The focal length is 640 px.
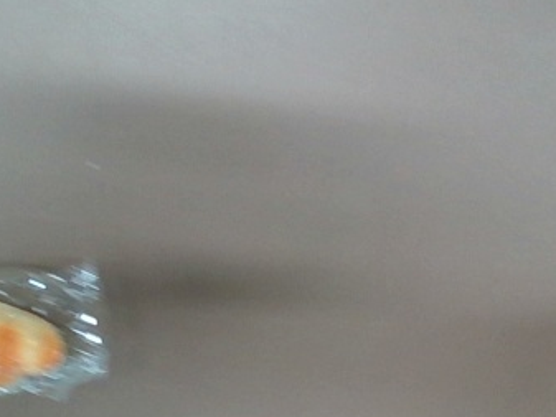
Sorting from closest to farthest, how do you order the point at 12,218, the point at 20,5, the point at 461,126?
1. the point at 20,5
2. the point at 12,218
3. the point at 461,126

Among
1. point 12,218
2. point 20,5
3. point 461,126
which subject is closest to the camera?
point 20,5

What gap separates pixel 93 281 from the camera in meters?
0.43

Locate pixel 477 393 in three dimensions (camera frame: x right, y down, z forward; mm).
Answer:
(162, 150, 503)

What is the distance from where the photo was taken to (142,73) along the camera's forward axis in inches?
15.81

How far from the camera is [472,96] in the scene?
438 millimetres

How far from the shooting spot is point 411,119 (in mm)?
435

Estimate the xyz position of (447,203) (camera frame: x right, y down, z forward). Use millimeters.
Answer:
(120, -3, 455)

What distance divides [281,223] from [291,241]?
0.049ft

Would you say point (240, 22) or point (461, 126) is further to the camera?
point (461, 126)

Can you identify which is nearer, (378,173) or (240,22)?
(240,22)

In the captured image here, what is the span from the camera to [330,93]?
422 mm

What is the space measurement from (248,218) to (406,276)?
12.6 cm

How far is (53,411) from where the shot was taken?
1.470 ft

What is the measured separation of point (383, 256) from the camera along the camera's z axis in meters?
0.46

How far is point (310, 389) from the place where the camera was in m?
0.48

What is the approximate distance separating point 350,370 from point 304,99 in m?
0.20

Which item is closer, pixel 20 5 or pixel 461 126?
pixel 20 5

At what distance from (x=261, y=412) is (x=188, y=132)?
0.22 m

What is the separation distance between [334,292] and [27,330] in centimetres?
21.1

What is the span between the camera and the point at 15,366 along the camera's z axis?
40.9 cm

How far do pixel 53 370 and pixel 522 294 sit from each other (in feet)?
1.14

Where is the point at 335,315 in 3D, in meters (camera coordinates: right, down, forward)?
(0.043, 0.079, 0.466)
